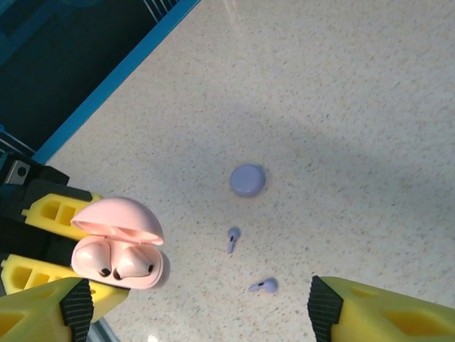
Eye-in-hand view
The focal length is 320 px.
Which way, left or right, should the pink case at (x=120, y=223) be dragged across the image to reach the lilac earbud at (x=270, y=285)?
right
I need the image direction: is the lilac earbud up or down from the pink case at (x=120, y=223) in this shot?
down
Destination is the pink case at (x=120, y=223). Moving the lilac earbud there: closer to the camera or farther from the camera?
closer
